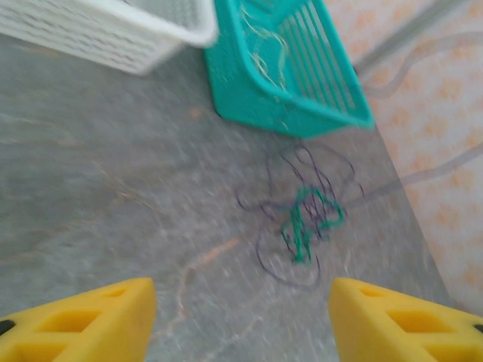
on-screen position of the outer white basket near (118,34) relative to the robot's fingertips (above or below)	Above.
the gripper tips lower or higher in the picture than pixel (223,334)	Higher.
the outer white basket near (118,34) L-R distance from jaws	111 millimetres left.
